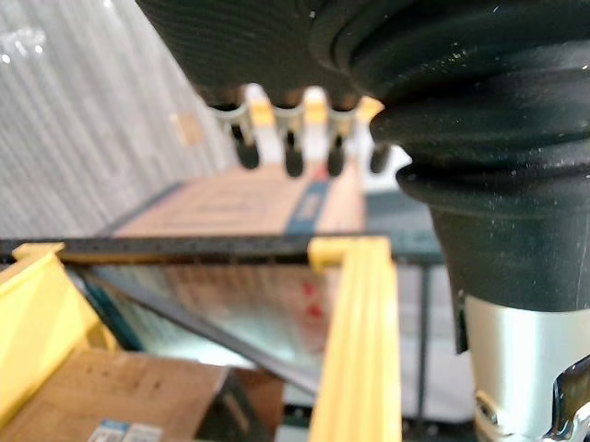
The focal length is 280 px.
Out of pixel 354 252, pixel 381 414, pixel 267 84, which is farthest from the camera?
pixel 354 252

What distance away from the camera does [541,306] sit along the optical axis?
0.06 m

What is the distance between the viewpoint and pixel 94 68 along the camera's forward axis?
678 mm

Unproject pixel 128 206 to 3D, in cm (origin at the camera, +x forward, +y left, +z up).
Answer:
(74.8, 47.4, 6.0)

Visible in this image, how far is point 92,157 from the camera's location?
2.197 feet

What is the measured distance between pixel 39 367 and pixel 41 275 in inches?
5.25

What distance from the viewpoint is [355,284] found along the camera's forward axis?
296 mm

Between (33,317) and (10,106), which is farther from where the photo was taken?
(10,106)

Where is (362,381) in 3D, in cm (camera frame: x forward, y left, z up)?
(20.8, -4.3, -11.4)

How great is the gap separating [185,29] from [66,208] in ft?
2.41

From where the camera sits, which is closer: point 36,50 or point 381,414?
point 381,414

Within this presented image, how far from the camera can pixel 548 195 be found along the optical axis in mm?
48

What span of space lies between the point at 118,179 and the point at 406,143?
2.766ft

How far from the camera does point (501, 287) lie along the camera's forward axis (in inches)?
2.40

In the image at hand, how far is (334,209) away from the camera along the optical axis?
0.62m

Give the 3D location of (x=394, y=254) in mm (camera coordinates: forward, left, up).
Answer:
(339, -109, -31)

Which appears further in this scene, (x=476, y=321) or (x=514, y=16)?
(x=476, y=321)

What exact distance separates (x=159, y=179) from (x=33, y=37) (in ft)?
1.29

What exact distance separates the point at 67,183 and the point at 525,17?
80.6cm

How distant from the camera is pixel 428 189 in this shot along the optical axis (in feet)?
0.21

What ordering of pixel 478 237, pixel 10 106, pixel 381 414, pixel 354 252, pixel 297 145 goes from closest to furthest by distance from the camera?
pixel 478 237, pixel 297 145, pixel 381 414, pixel 354 252, pixel 10 106

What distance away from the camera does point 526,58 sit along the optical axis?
0.04 meters

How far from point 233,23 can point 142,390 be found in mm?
455
